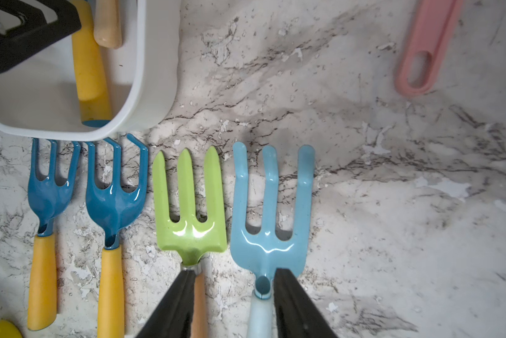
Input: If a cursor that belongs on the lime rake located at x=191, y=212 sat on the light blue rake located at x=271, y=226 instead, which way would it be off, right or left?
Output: Right.
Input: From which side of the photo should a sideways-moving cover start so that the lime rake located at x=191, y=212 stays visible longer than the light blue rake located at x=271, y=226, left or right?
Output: Right.
